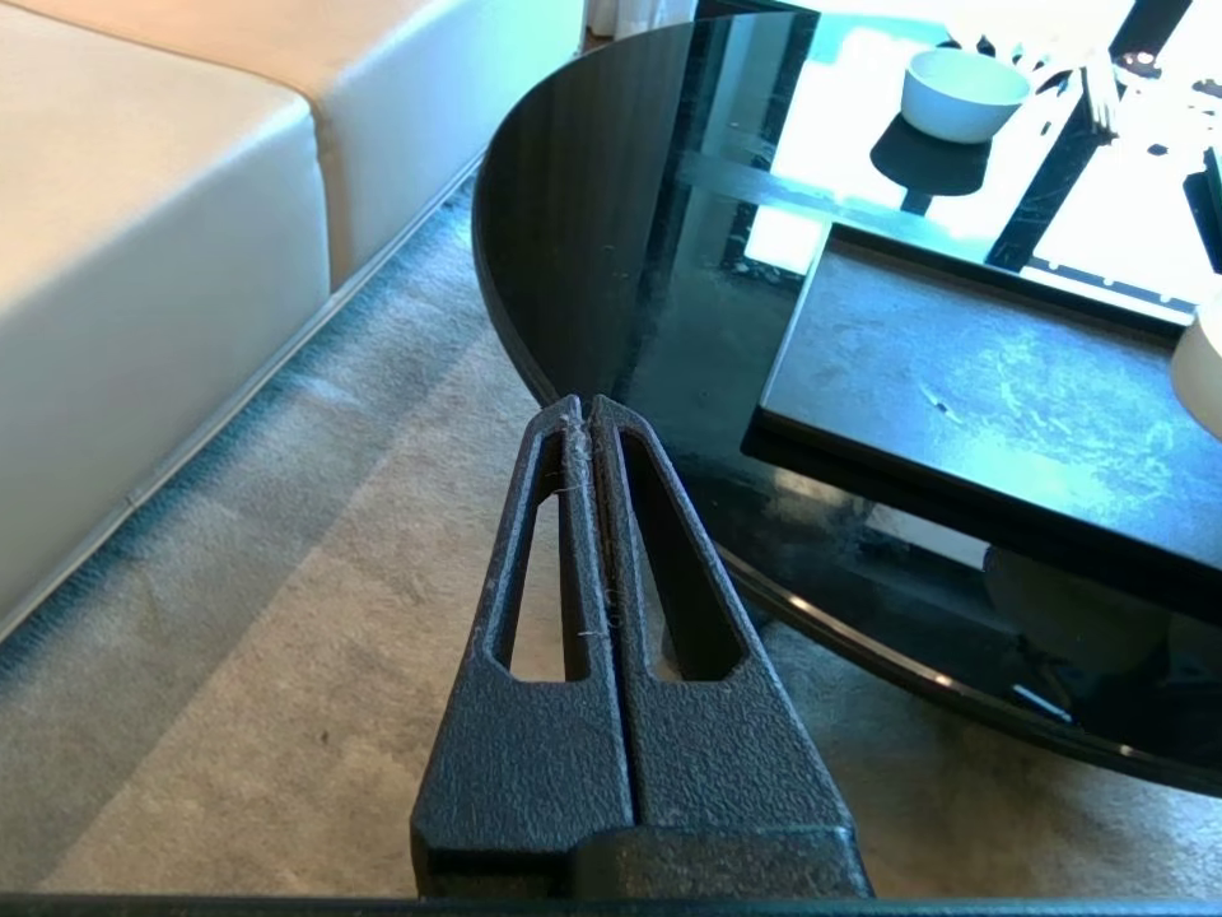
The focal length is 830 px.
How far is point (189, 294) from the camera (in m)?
0.784
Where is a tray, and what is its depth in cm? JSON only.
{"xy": [969, 399], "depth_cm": 54.6}
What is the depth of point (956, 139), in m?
0.806
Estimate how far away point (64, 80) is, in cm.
80.7
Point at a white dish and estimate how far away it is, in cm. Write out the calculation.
Location: (964, 93)
Opposite edges: (904, 80), (1013, 112)
Apparent span = √((1013 - 904)² + (112 - 80)²) = 114 px
Real span ≈ 10.4 cm
Depth = focal length × real span / apparent span = 830 × 10.4 / 114 = 75.7 cm
